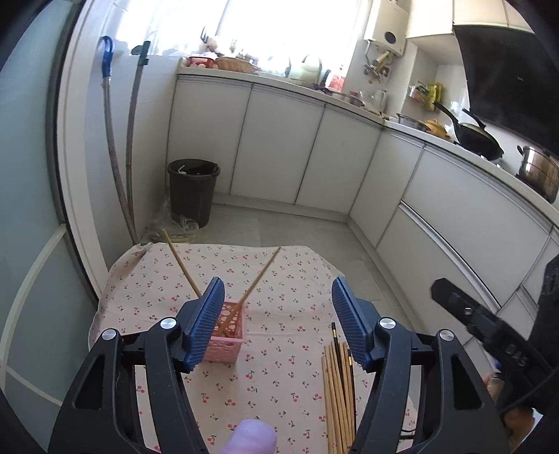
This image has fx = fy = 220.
Say whether the spot at 399,82 is located less than 90 cm from the camera that shot this. Yes or no? No
please estimate depth for the spot at 442,270
In centimetres, please. Tell me briefly. About 67.6 cm from the camera.
At what distance from the camera does the spot at 337,404 appear? In centimetres, please. Tell me briefly. 27.9 cm from the camera.
Looking at this photo, would you say the spot at 130,271 is nearer to the camera than the spot at 259,242? Yes or no? Yes
In this image, which is closer: the spot at 451,325 or the spot at 138,299? Tell me briefly. The spot at 138,299 is nearer.
Between the spot at 337,404 and the spot at 442,270, how far is it? In centimetres, please. Tell me briefly. Around 69.8 cm, point to point.
